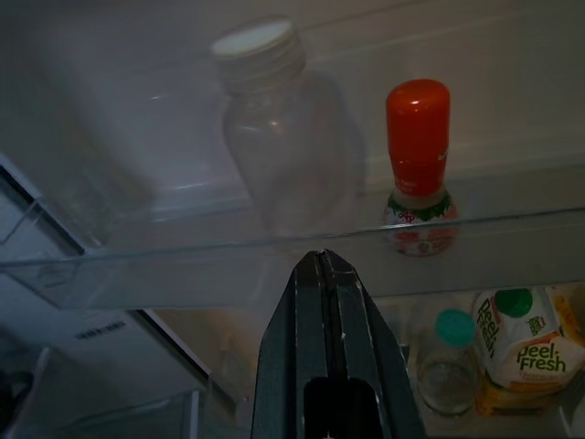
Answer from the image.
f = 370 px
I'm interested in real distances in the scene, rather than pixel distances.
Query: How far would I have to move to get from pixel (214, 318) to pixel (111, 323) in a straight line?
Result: ~0.116 meters
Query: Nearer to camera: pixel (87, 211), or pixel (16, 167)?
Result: pixel (16, 167)
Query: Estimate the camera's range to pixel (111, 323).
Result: ~0.403 meters
